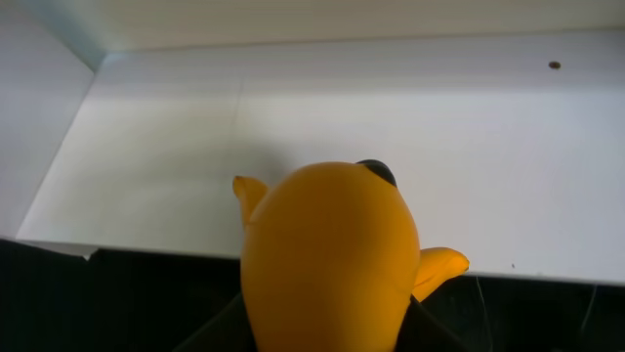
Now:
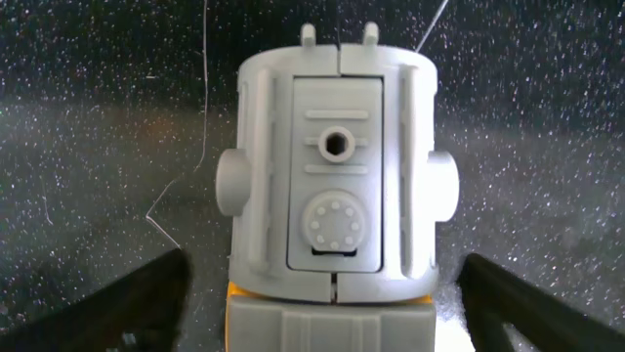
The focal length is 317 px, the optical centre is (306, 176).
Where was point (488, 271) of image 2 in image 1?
on the gripper
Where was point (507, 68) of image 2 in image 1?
out of view
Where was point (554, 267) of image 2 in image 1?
out of view
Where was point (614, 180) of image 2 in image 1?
out of view
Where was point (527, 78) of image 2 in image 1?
out of view
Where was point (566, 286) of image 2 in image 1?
out of view
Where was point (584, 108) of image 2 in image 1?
out of view
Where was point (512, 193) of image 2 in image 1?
out of view
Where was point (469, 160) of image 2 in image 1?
out of view
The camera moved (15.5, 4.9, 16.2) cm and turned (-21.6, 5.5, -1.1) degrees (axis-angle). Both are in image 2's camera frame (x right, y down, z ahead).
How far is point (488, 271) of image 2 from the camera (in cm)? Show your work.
Match in image 1: it moves with the camera, so can't triangulate
Depth ~ 8.0 cm
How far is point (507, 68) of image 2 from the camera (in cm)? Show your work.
Match in image 1: out of view, so can't triangulate
Depth ~ 12.5 cm
